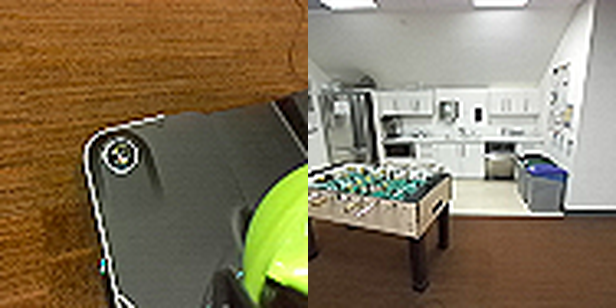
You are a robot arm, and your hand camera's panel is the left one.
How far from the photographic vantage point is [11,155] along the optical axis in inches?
26.25

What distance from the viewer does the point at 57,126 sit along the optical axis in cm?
68.3

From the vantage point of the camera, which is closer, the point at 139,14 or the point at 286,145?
the point at 286,145

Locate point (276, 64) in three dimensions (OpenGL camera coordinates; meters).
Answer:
(0.338, 0.249, -0.784)

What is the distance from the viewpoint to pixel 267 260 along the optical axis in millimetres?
134

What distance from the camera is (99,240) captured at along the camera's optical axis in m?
0.45

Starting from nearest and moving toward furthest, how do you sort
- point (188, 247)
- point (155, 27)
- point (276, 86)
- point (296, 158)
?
1. point (188, 247)
2. point (296, 158)
3. point (276, 86)
4. point (155, 27)

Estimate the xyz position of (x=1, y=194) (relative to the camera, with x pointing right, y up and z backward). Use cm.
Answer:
(-33.0, -9.0, -69.6)

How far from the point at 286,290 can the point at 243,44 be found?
0.84 m

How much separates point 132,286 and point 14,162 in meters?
0.39

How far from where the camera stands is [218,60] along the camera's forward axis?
798mm

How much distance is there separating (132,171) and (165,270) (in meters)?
0.16

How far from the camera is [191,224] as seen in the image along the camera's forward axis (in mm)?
460

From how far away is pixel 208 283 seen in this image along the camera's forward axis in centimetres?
43.0

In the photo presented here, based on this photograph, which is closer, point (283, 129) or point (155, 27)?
point (283, 129)

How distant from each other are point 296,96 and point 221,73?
0.746 ft

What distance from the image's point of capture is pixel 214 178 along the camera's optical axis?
491 millimetres

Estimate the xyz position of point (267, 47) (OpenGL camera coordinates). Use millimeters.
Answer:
(320, 303, -811)

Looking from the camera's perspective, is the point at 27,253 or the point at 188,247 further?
the point at 27,253

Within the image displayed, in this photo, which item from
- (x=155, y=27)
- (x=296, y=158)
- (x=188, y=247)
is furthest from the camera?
(x=155, y=27)

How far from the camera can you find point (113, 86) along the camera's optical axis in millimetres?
779

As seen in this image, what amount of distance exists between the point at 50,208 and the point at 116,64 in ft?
1.32

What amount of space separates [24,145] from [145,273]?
1.318 feet
